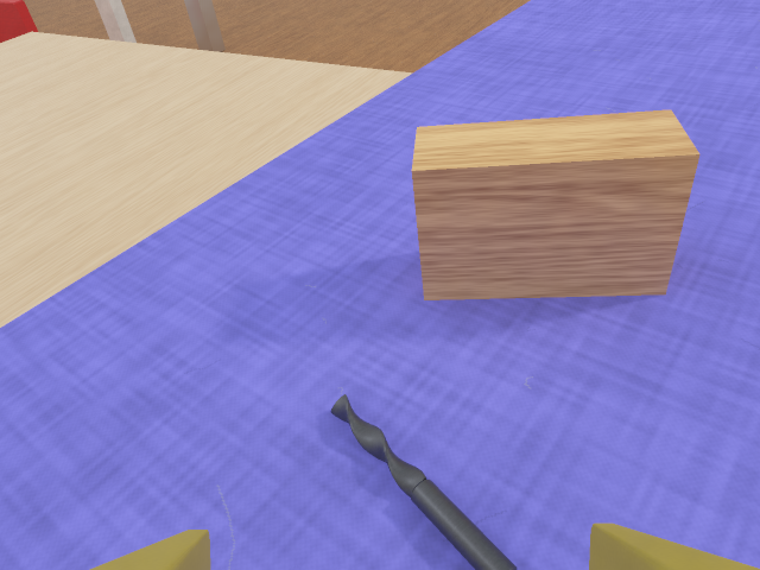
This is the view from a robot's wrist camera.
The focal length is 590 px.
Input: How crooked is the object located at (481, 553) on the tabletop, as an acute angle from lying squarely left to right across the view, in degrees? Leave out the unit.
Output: 53
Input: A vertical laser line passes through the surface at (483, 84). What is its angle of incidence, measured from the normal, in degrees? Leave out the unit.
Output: 0
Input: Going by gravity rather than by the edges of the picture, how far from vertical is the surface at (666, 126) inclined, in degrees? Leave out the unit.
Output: 90
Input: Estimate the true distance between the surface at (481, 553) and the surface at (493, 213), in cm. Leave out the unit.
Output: 11.6
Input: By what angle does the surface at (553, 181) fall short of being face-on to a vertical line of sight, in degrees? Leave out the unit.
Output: 90
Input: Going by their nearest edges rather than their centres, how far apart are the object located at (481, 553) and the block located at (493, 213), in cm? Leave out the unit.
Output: 6.1
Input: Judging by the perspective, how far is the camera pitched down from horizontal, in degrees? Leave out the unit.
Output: 39
